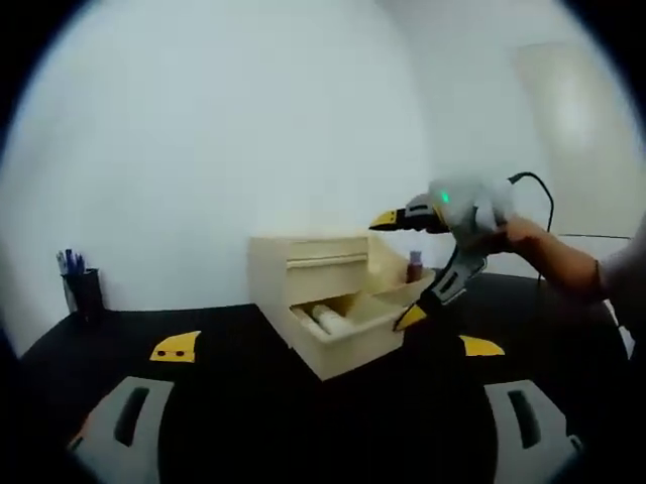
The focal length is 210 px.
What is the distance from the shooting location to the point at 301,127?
47.8cm

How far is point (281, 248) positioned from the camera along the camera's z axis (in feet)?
0.870

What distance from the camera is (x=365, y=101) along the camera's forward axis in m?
0.582

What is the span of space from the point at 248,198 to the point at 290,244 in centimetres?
23.0

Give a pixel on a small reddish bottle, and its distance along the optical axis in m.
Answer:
(414, 268), 0.438 m

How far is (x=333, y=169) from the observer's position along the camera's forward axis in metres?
0.532

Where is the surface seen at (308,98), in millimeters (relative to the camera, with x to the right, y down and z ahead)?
(-50, -388, 480)

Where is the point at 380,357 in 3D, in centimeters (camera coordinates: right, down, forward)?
(6.6, 14.4, 23.4)

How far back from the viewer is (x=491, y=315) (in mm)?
299

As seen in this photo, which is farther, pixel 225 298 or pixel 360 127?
pixel 360 127

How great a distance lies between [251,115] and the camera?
16.21 inches

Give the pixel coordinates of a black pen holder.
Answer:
[83,290]

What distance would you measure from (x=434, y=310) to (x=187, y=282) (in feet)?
1.433

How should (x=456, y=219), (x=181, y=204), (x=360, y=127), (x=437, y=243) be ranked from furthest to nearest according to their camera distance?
1. (x=437, y=243)
2. (x=360, y=127)
3. (x=181, y=204)
4. (x=456, y=219)

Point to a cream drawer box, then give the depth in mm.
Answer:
[308,264], 272 mm

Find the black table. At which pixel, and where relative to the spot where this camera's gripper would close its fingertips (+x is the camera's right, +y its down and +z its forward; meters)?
(222, 403), offset (-0.094, 0.100, 0.014)

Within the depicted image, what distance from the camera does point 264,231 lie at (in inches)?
17.75

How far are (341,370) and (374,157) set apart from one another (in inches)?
22.86

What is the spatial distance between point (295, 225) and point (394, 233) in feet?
1.124

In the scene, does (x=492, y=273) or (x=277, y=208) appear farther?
(x=492, y=273)

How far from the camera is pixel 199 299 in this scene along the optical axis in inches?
15.02
